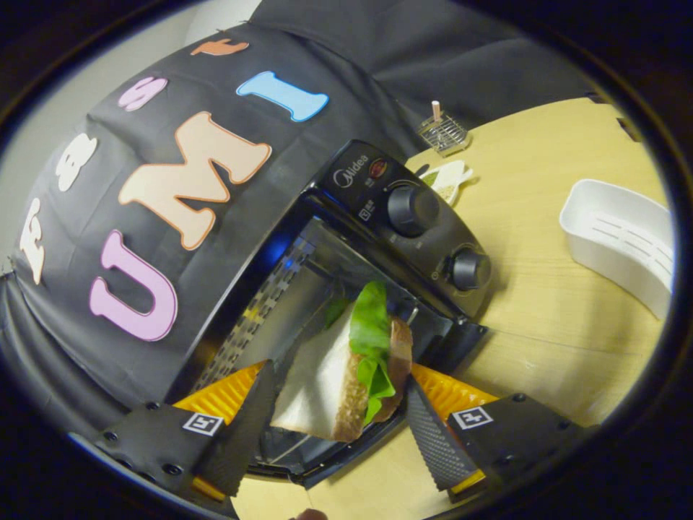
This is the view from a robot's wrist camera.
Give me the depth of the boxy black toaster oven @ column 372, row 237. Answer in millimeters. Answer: 141 millimeters from the camera.
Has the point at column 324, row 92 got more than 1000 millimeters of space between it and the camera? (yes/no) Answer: No.
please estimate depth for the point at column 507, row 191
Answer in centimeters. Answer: 26.3 centimeters.
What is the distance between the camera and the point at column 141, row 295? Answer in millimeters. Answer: I'd say 451 millimeters.
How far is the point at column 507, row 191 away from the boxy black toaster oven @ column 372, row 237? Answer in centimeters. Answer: That's roughly 26.3 centimeters.
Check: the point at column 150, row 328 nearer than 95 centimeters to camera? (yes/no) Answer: Yes.
